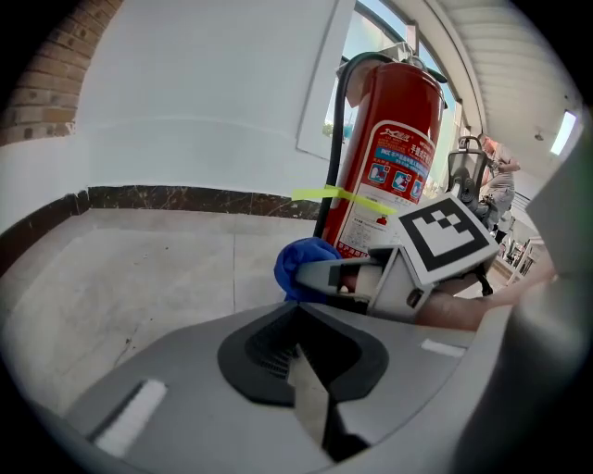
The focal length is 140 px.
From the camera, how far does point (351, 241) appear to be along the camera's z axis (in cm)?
18.1

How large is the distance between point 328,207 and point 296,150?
444 mm

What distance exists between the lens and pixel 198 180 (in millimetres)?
440

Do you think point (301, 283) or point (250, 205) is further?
point (250, 205)

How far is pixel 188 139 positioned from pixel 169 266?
440mm

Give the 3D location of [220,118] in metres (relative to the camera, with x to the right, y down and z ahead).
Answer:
(-0.264, -0.410, 0.373)

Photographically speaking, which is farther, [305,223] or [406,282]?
[305,223]

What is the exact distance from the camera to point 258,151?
471 mm

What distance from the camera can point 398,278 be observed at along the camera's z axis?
0.231ft

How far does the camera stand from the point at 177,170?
0.393m

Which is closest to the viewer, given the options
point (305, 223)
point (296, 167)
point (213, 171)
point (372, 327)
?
point (372, 327)

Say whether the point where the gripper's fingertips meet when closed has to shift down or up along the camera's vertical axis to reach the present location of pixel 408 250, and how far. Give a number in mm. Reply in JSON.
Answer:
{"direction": "up", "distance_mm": 43}

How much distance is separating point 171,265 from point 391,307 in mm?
358

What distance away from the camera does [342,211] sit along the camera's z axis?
0.608ft

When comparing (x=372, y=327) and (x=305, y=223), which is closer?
(x=372, y=327)

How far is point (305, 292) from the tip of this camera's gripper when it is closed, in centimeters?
5.0

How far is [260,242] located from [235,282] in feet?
0.567

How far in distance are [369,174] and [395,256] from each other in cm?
11.6

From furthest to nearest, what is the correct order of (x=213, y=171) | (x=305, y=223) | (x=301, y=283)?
1. (x=305, y=223)
2. (x=213, y=171)
3. (x=301, y=283)

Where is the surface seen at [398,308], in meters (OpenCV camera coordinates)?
(0.059, 0.042, 0.063)

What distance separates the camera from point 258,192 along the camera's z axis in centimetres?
54.3

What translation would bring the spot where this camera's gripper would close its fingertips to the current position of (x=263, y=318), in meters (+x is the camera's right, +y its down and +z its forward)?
(-0.028, -0.001, -0.031)

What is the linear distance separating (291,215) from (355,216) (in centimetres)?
48.3

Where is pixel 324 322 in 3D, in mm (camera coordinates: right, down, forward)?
(17, 53, 74)

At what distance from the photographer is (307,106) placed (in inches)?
17.08

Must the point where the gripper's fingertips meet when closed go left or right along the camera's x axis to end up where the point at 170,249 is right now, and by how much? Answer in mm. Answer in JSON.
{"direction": "left", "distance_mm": 309}

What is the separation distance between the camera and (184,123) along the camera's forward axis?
1.086ft
